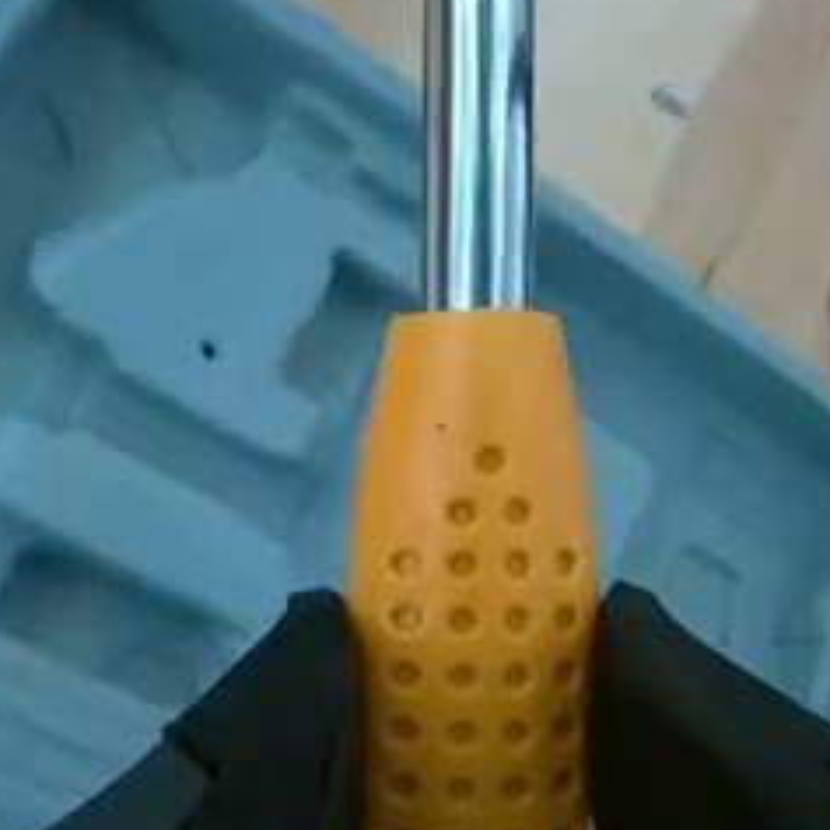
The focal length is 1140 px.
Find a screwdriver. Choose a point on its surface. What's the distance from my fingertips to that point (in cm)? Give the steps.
Where the fingertips would meet: pixel (486, 647), depth ≈ 11.0 cm
Screwdriver: pixel (478, 523), depth ≈ 9.5 cm
Forward = object depth - fingertip depth = 9.5 - 11.0 = -1.5 cm
Right of the fingertips ≈ -0.2 cm
Down from the fingertips ≈ -1.3 cm
Straight-line distance = √(forward² + right² + down²) = √((-1.5)² + (-0.2)² + (-1.3)²) = 2.0 cm
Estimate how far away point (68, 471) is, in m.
0.17
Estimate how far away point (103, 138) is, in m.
0.19
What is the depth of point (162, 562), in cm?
16.9
